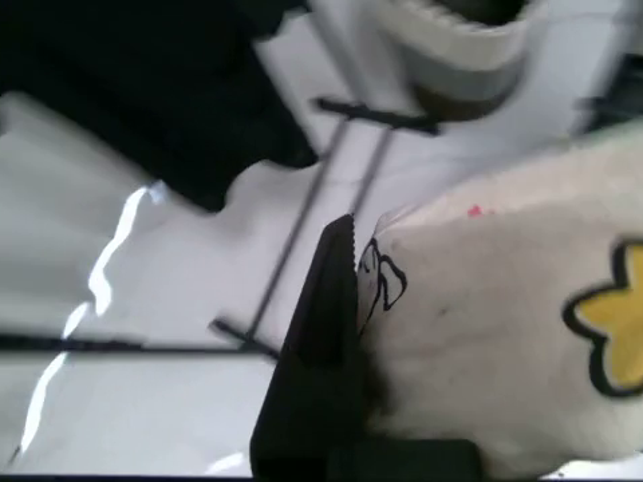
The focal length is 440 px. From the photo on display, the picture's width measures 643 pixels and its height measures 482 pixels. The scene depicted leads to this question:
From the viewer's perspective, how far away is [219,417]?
3.875ft

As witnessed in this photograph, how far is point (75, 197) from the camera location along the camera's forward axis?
4.368ft

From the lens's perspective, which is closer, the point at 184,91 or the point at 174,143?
the point at 184,91

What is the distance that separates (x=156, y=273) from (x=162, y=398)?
1.265ft

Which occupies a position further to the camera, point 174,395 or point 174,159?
point 174,395

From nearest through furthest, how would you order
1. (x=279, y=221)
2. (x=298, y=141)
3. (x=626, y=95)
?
(x=626, y=95)
(x=298, y=141)
(x=279, y=221)

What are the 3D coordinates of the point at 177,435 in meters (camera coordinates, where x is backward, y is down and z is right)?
(-1.213, 0.547, -0.401)

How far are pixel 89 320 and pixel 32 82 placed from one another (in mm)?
1094

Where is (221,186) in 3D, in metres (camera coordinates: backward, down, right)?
(-0.861, -0.107, -0.195)

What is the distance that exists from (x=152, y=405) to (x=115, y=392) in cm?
14.9

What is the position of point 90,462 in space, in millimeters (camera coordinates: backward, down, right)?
(-1302, 667, -693)

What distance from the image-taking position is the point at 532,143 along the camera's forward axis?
104.8 centimetres

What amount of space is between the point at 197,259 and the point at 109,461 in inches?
25.49

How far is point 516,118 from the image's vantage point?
107.5 cm

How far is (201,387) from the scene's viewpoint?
4.022ft

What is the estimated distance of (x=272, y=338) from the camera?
3.872ft

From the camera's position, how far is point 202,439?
3.876 ft

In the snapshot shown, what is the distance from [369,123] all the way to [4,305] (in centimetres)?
114.7

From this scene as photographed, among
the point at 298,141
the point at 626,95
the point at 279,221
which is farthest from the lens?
the point at 279,221

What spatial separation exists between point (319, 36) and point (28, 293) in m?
1.178

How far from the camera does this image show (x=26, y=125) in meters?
1.119

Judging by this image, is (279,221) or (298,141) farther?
(279,221)

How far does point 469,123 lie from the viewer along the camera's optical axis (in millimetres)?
1120
